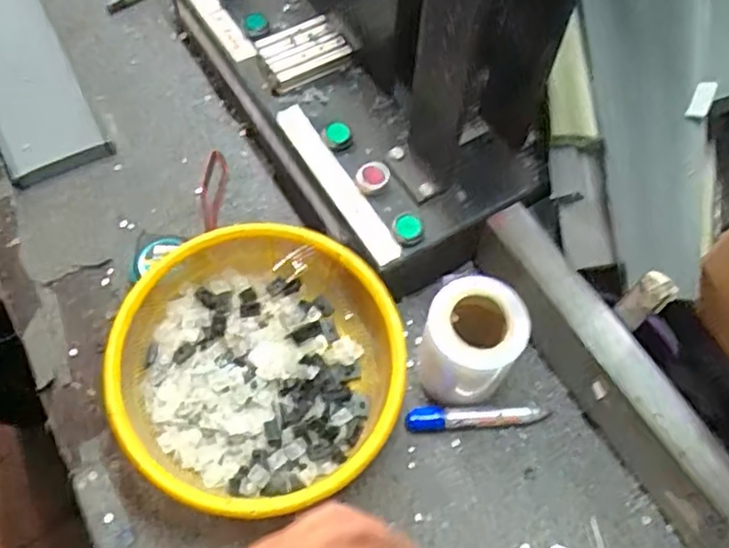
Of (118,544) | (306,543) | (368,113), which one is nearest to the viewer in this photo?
(306,543)

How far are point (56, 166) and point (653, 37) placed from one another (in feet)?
1.92

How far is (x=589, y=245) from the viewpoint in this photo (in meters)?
0.57

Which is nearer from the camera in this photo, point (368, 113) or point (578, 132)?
point (578, 132)

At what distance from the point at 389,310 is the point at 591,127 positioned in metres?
0.23

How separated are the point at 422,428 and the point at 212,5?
1.534 feet

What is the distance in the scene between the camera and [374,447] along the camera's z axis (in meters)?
0.50

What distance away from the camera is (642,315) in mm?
524

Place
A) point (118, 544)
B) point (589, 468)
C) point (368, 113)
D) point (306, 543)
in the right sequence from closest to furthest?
point (306, 543) → point (118, 544) → point (589, 468) → point (368, 113)

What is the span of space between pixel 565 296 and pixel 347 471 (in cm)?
23.5

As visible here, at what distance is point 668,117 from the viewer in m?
0.55

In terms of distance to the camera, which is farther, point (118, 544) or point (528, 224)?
point (528, 224)

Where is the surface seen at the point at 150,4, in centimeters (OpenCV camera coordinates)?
(-25.6, -32.2, 79.9)

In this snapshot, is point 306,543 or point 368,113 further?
point 368,113

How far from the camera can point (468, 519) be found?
555 mm

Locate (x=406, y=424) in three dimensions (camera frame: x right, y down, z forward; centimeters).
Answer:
(3.7, 13.1, 57.9)

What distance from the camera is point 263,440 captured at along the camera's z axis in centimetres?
54.1

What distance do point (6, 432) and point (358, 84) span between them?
1.18 metres

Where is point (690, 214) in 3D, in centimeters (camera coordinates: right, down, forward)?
(26.6, -4.8, 54.5)

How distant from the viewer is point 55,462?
144.6 cm

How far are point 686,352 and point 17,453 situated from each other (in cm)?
136.4

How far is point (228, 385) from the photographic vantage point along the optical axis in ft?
1.87

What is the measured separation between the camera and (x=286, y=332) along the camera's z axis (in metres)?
0.59
